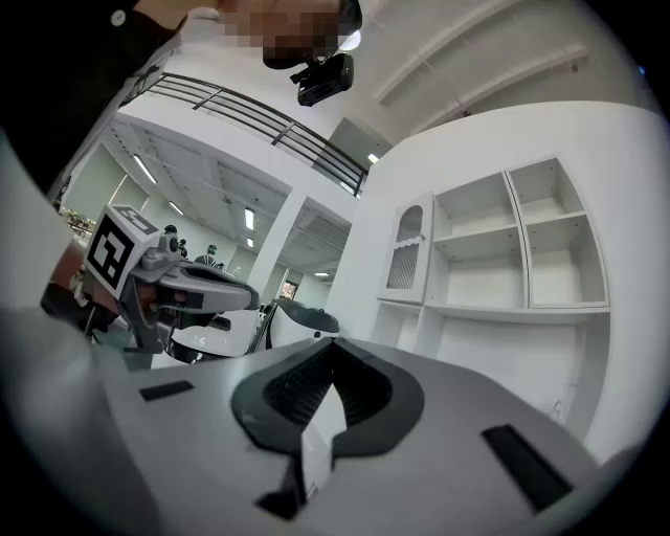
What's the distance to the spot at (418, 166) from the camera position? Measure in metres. 1.396 m
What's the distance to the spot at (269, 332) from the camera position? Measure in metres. 1.086 m
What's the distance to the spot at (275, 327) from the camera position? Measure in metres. 1.070 m
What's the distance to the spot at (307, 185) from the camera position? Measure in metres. 1.968 m
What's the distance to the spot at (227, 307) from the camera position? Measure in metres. 0.150 m
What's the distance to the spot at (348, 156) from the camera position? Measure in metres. 2.527 m
